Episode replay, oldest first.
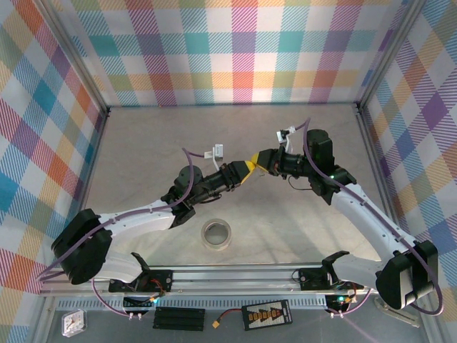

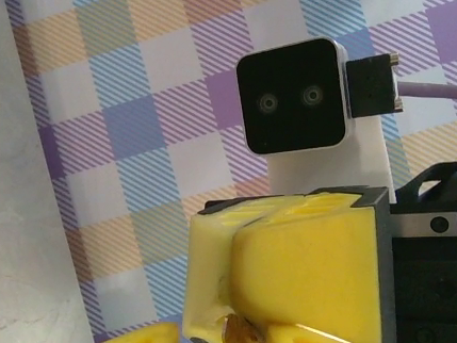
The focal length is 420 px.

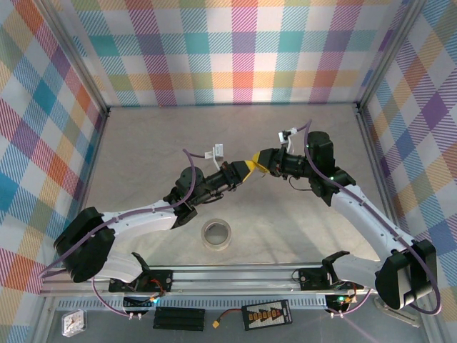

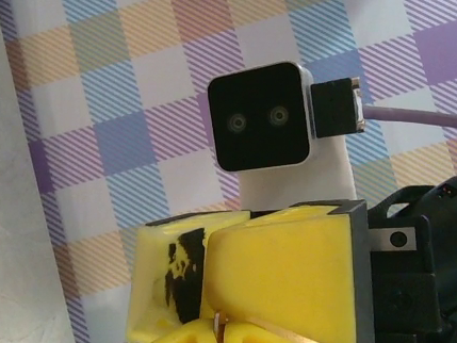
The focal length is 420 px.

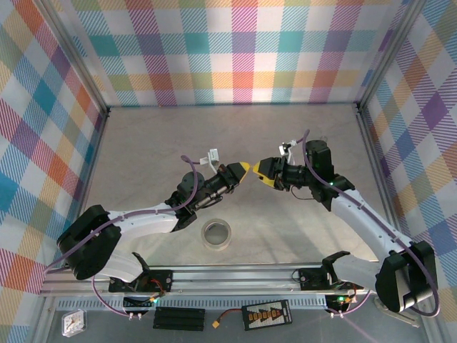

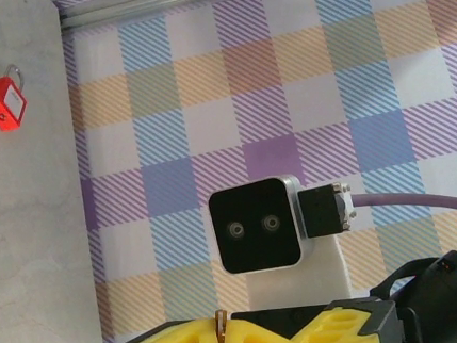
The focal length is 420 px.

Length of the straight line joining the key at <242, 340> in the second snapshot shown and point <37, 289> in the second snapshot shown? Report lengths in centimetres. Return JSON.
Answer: {"estimate_cm": 46.8}
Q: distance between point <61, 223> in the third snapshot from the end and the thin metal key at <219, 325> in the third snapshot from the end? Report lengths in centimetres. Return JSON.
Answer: {"estimate_cm": 64.4}
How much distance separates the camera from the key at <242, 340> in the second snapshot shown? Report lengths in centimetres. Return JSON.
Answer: {"estimate_cm": 9.3}
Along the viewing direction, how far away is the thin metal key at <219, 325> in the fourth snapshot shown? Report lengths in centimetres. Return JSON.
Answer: {"estimate_cm": 8.5}
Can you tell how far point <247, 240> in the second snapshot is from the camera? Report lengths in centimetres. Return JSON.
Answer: {"estimate_cm": 8.4}
